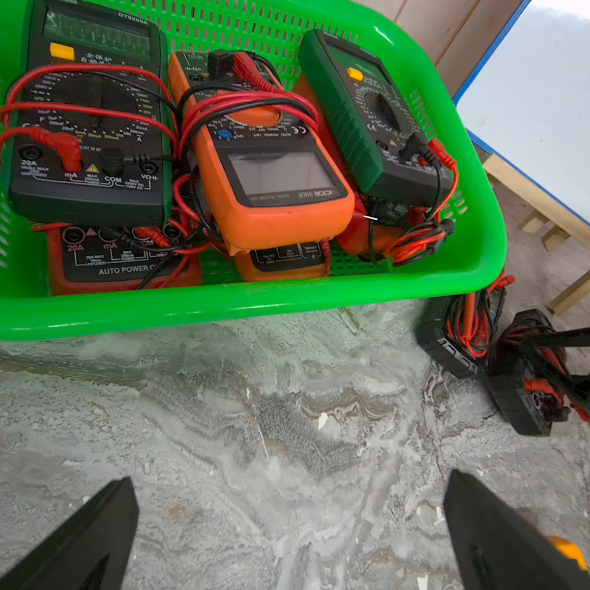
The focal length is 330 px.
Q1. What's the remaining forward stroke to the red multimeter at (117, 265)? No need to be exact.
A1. ~13 cm

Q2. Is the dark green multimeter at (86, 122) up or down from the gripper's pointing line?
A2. up

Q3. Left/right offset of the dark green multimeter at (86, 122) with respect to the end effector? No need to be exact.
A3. left by 11 cm

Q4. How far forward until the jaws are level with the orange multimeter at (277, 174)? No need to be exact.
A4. ~14 cm

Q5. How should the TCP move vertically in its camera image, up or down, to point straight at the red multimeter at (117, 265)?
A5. up

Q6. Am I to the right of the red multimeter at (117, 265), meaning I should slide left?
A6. yep

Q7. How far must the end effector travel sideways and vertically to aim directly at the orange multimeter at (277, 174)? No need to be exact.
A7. left by 1 cm, up by 6 cm

